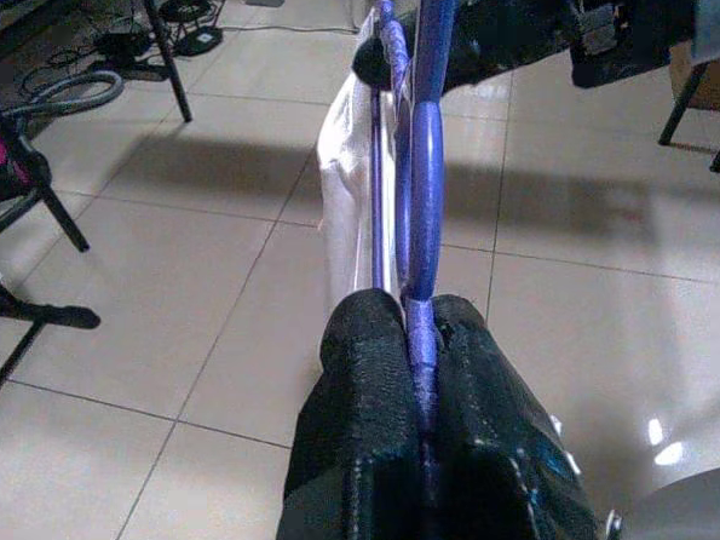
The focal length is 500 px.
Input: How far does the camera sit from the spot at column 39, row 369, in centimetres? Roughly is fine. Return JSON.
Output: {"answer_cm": 97}
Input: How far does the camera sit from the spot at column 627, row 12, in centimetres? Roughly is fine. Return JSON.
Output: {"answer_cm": 17}
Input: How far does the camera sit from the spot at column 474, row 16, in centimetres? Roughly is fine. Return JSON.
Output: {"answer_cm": 18}
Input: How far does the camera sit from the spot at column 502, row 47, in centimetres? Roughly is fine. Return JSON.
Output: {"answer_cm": 18}
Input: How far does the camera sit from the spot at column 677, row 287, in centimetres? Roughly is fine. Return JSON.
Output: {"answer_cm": 104}
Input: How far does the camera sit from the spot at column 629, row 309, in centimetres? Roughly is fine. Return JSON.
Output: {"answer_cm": 101}
